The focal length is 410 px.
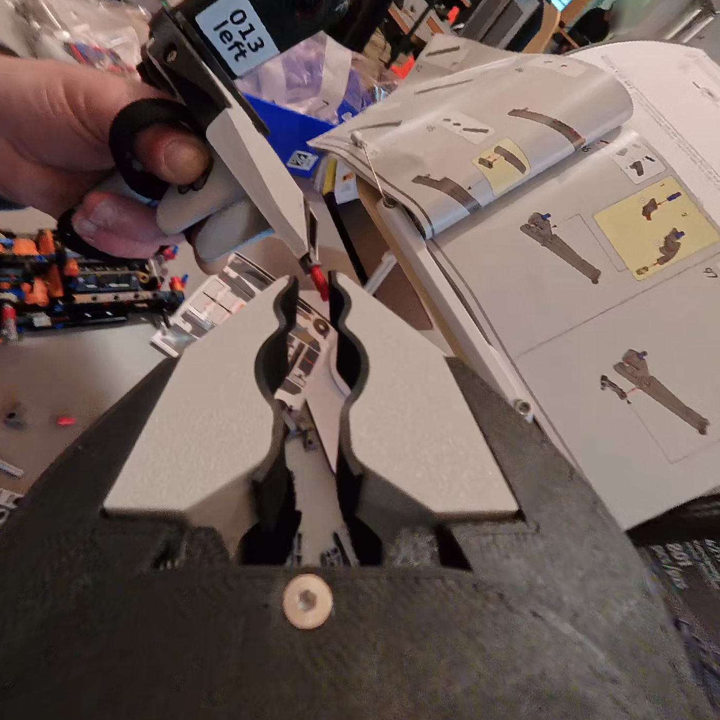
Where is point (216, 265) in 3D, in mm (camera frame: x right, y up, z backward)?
(-72, 48, -194)

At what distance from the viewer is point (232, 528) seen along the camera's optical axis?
0.235 feet

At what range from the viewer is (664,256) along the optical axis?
33.1 centimetres

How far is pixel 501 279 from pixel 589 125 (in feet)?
0.464

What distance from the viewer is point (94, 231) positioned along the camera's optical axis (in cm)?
19.0

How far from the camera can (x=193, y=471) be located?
2.69 inches

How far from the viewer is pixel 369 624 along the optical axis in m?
0.052

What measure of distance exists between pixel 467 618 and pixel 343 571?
1.5 centimetres

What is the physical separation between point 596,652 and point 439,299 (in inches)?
11.46

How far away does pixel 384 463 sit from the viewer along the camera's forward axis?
7.4cm

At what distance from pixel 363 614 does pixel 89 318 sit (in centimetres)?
34.1

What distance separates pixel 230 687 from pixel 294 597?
11 mm

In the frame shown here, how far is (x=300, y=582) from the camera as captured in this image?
2.14 inches

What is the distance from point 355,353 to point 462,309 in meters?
0.237

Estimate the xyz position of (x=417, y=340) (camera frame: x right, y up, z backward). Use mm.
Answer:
(13, 6, -102)

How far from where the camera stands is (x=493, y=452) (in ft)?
0.257

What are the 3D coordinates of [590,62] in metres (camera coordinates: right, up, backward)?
(0.206, 0.271, -0.371)

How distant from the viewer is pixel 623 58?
0.388 m
